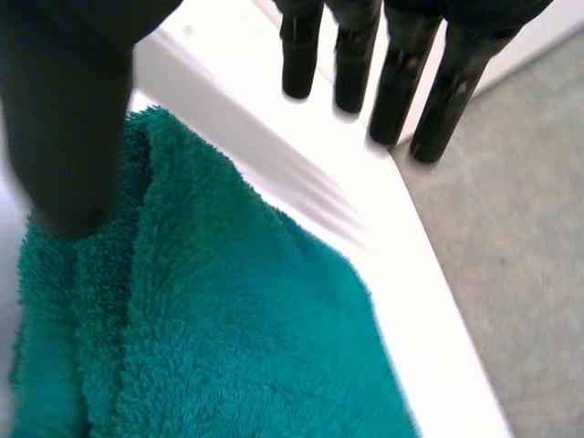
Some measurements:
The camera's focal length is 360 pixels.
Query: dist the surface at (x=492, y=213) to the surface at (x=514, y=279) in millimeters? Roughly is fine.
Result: Somewhere around 129 millimeters.
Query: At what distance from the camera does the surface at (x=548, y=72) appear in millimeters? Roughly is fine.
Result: I'd estimate 690 millimeters.
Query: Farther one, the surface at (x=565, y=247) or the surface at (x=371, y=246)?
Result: It would be the surface at (x=565, y=247).
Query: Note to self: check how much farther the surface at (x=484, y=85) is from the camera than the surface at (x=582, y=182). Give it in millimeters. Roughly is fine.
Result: 171 millimeters more distance.
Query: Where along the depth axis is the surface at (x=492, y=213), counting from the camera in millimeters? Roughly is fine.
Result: 655 millimeters, roughly.
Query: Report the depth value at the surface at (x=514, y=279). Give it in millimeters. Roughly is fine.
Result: Estimated at 588 millimeters.
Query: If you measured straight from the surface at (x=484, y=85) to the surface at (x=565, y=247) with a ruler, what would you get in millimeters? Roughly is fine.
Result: 376 millimeters
